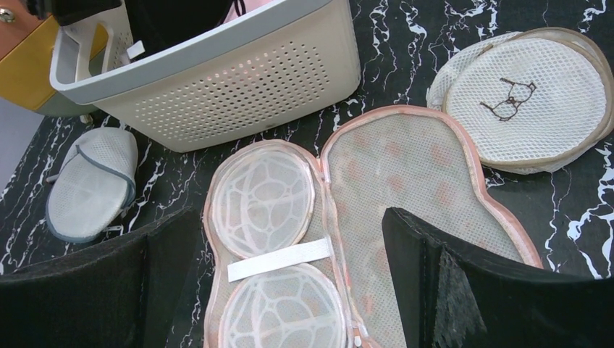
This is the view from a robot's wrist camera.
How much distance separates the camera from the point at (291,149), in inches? 16.5 in.
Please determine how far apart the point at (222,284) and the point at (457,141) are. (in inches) 13.0 in.
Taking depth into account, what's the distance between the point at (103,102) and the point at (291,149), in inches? 9.1 in.
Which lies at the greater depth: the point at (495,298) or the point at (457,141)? The point at (457,141).
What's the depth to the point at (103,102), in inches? 14.5 in.
